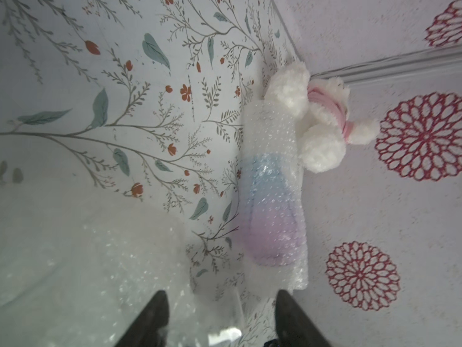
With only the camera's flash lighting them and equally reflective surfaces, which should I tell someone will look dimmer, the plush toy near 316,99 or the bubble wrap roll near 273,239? the plush toy
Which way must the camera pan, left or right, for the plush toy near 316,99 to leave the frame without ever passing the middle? left
